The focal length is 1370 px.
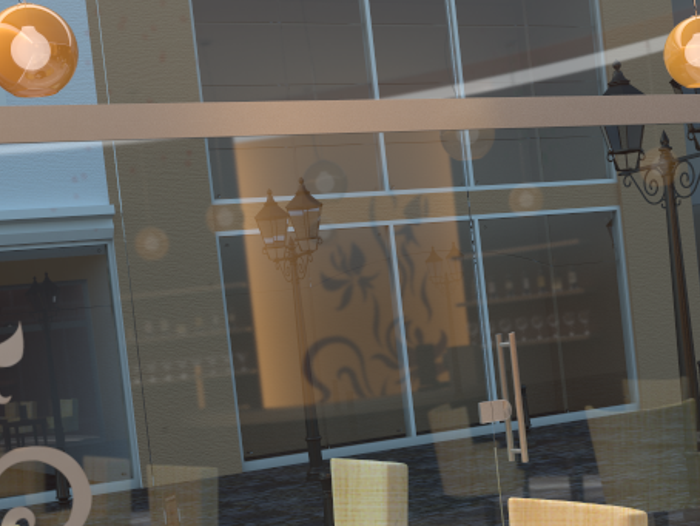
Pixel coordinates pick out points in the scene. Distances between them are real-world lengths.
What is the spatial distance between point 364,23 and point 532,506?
101 inches

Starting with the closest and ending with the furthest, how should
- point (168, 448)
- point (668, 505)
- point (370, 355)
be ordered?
point (168, 448) → point (370, 355) → point (668, 505)

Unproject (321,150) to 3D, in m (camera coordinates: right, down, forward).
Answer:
(-0.12, -0.48, 6.00)

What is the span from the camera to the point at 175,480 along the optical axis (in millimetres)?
5556

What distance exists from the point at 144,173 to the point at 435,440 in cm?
175

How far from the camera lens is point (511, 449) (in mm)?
6288

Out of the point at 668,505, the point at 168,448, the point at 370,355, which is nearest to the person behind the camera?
the point at 168,448

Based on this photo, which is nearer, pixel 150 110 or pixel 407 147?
pixel 150 110

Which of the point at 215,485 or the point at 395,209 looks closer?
the point at 215,485

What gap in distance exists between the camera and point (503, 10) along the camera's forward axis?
6.50 metres

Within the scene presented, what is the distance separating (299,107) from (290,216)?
18.7 inches

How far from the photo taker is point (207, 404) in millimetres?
5650

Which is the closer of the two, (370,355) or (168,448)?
(168,448)

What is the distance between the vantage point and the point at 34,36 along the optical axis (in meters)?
4.38

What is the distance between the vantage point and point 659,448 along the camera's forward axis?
6668mm

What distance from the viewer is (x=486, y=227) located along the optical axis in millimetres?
6342

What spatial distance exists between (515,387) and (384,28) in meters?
1.72

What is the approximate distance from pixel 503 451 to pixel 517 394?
0.90 ft

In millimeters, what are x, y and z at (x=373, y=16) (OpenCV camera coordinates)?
(109, -1086, 6181)

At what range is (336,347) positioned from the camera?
19.5 ft

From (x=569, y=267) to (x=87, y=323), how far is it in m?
2.36

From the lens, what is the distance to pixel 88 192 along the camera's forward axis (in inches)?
218

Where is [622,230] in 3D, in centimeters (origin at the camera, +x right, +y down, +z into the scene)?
(133, -16, 669)
